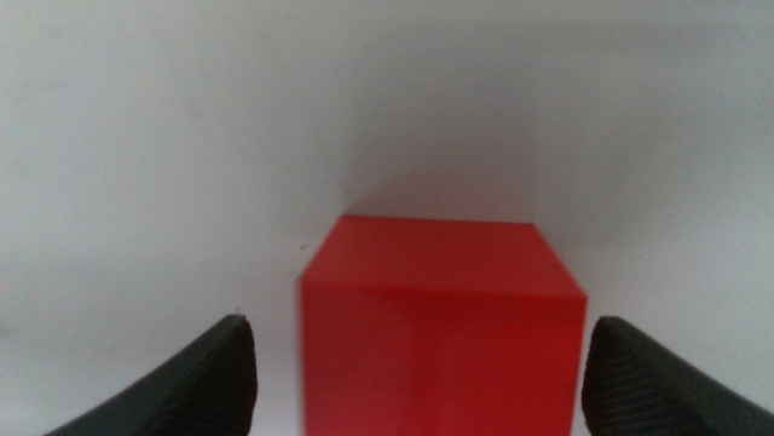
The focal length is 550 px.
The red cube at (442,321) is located 2.0 centimeters from the end effector's fingertips.
